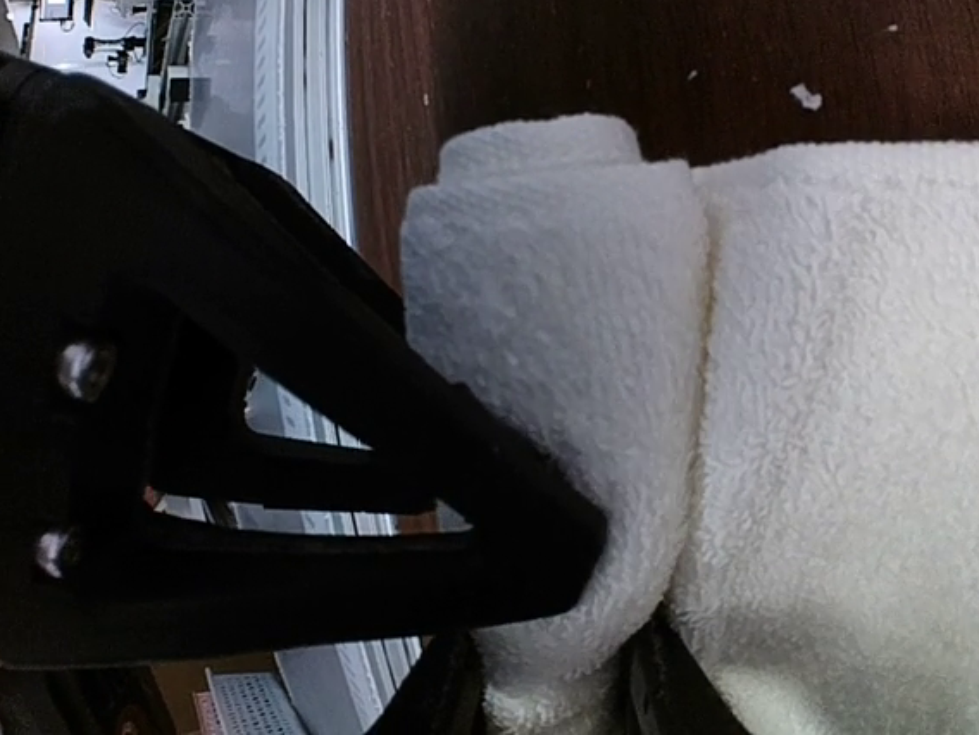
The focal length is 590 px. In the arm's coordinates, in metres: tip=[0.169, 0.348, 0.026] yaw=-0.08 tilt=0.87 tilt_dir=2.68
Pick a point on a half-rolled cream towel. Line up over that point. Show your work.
Half-rolled cream towel: pixel (557, 251)
Spot straight below the gripper: (632, 587)
Gap right in the picture: about 0.016 m (measured parallel to the ground, though from here the point appears left of the landing spot)
Gap up in the picture: about 0.065 m
Picture right, in the arm's axes = (cos(yaw), sin(yaw)) = (cos(-0.08), sin(-0.08)) = (0.997, -0.080)
Picture up, in the arm's axes = (-sin(yaw), cos(yaw)) = (0.080, 0.997)
Move = gap right * picture right + gap up * picture up = 0.016 * (0.997, -0.080) + 0.065 * (0.080, 0.997) = (0.021, 0.064) m
Goal = tip + move = (0.169, 0.348) + (0.021, 0.064) = (0.190, 0.412) m
Distance to move = sqrt(0.021^2 + 0.064^2) = 0.067 m
Lined up already (within 0.02 m)? 0.067 >= 0.02, so no
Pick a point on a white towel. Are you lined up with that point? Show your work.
White towel: pixel (881, 575)
Spot straight below the gripper: (632, 587)
Gap right in the picture: about 0.049 m
Gap up in the picture: about 0.025 m
Picture right, in the arm's axes = (cos(yaw), sin(yaw)) = (cos(-0.08), sin(-0.08)) = (0.997, -0.080)
Picture up, in the arm's axes = (-sin(yaw), cos(yaw)) = (0.080, 0.997)
Move = gap right * picture right + gap up * picture up = 0.049 * (0.997, -0.080) + 0.025 * (0.080, 0.997) = (0.051, 0.021) m
Goal = tip + move = (0.169, 0.348) + (0.051, 0.021) = (0.220, 0.369) m
Distance to move = sqrt(0.051^2 + 0.021^2) = 0.055 m
Lined up (within 0.02 m)? 0.055 >= 0.02, so no
